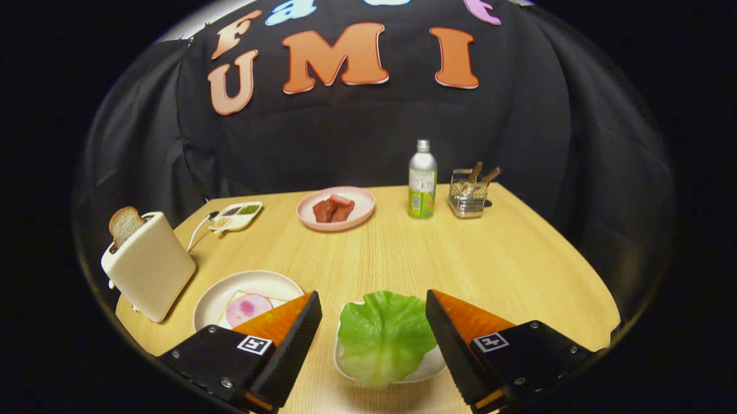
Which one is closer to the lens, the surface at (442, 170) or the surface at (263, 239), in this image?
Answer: The surface at (263, 239).
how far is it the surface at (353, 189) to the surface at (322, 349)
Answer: 19.2 inches.
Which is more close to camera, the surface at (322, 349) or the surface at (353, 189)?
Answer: The surface at (322, 349).
